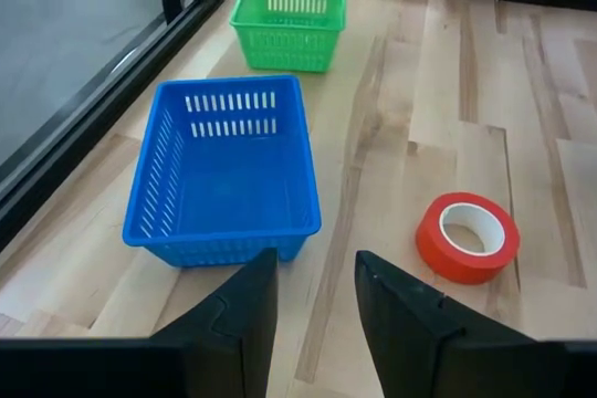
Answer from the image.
the red tape roll at x=468, y=237 forward separation from the jaw tips along the tool axis (centimetres): 14.5
sideways offset of the red tape roll at x=468, y=237 from fingertips (centimetres; use signs: + is right): 12.6
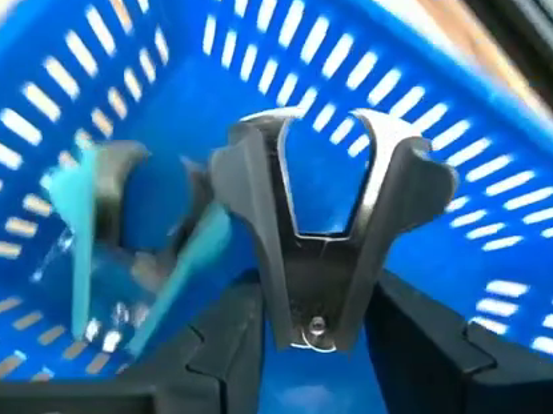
the blue basket at x=551, y=233 forward separation from the jaw tips along the tool axis (centimetres): 2.6
sideways offset of the blue basket at x=551, y=233 from fingertips (centimetres; count right as positive): 7.2
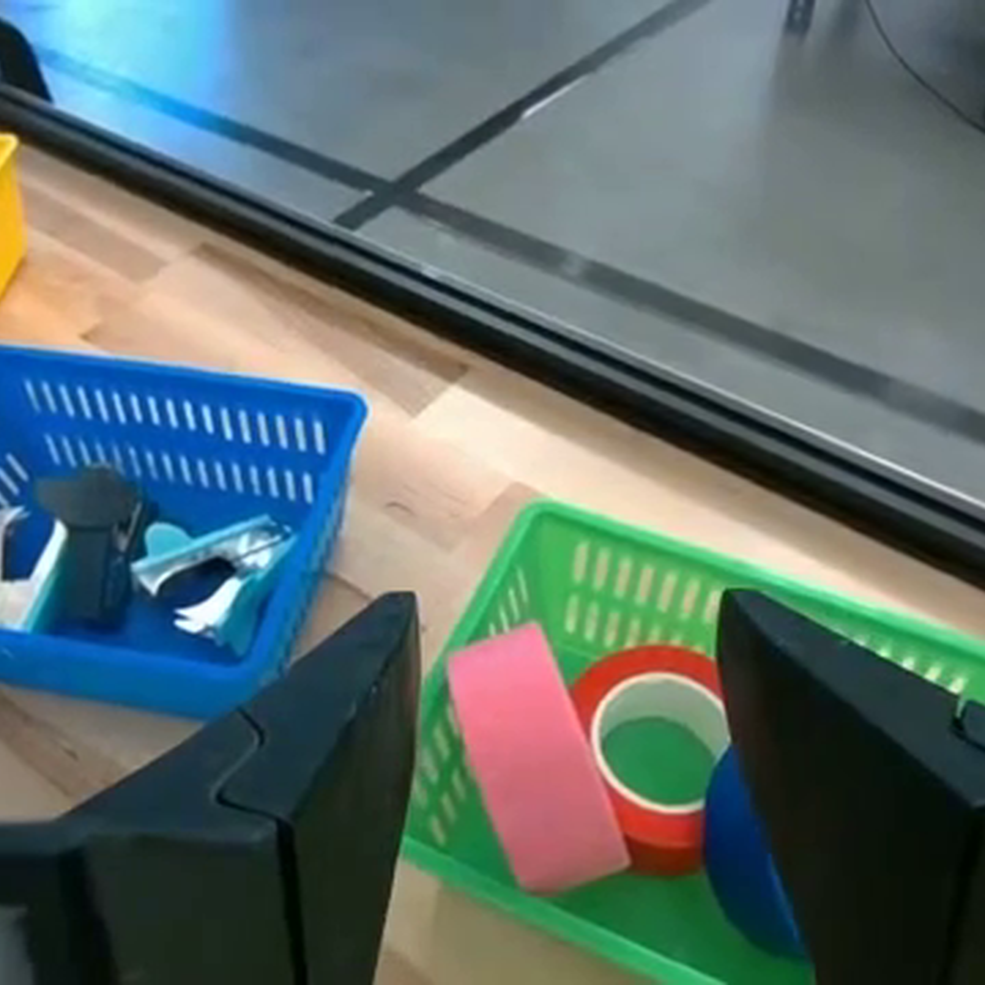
the pink roll at x=523, y=753 forward separation from the jaw tips along the tool axis (centimetres): 6.3
sideways offset of the blue basket at x=72, y=548 from fingertips (centimetres; positive means right): -15.4
